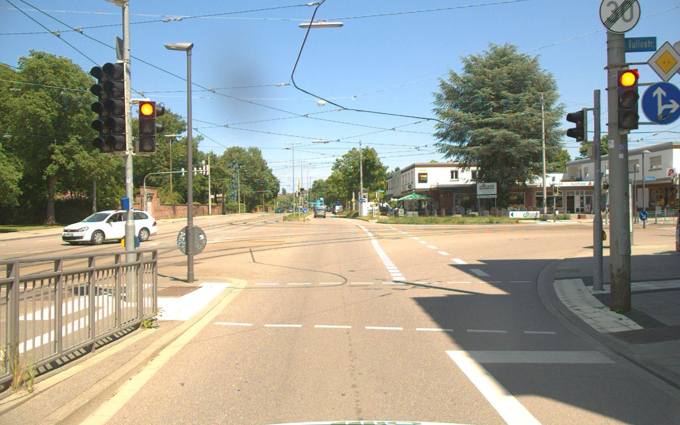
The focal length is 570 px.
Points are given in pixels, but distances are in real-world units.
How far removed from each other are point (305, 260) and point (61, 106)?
41.2m

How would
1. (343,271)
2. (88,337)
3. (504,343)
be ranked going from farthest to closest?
(343,271)
(504,343)
(88,337)

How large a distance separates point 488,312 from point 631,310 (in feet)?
6.56

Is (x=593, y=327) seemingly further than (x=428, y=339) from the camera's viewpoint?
Yes

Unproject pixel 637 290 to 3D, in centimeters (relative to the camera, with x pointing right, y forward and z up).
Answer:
(507, 993, -135)

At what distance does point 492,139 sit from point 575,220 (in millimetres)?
11102

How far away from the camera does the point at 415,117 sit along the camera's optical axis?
2763cm

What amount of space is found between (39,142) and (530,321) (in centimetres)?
4952

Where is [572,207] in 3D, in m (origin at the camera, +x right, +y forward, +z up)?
(29.61, 74.61, 0.25)

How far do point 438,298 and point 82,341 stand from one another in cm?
599

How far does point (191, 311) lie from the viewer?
854 cm

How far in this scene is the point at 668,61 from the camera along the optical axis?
8.23 m

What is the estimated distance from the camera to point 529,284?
37.6 feet

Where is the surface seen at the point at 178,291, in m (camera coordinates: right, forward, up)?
(-3.09, 10.58, -1.45)

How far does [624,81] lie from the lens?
8009 millimetres

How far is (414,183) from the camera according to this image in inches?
3026

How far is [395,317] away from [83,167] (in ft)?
148

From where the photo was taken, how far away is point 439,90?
67.2 m

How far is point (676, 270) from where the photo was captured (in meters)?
12.3

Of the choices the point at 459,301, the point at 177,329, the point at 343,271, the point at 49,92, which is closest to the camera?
the point at 177,329

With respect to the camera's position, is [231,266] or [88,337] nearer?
[88,337]

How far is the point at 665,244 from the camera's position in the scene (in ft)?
64.3
